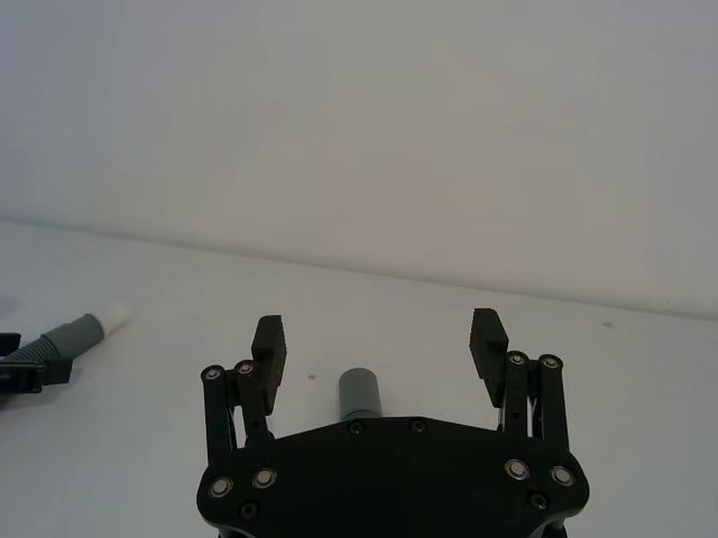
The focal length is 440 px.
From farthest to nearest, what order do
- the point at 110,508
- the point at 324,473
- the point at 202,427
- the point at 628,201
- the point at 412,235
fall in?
the point at 412,235 → the point at 628,201 → the point at 202,427 → the point at 110,508 → the point at 324,473

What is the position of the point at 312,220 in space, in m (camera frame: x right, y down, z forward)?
(-0.052, -0.051, 0.469)

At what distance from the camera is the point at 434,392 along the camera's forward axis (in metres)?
0.307

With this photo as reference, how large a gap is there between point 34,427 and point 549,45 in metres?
0.443

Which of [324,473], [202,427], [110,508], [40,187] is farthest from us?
[40,187]

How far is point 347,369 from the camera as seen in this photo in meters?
0.331

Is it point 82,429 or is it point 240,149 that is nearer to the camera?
point 82,429

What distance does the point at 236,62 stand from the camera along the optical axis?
409 mm

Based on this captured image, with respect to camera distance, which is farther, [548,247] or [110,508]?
[548,247]

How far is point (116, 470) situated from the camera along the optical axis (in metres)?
0.254

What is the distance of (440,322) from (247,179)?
0.826 feet

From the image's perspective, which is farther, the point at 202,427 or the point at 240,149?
the point at 240,149

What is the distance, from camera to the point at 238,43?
1.308 ft

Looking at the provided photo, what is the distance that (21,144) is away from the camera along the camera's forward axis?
0.536 meters

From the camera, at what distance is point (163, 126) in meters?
0.470

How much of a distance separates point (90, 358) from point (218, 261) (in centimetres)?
17.1

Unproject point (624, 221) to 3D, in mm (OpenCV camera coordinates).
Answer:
(222, -40, 370)

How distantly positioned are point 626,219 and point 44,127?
62.7cm

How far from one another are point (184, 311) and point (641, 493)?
362mm

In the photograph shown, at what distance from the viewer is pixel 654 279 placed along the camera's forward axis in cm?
38.5

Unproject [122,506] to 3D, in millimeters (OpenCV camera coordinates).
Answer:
(-128, 127, 234)

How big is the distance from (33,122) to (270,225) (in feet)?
1.030

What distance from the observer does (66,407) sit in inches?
11.72
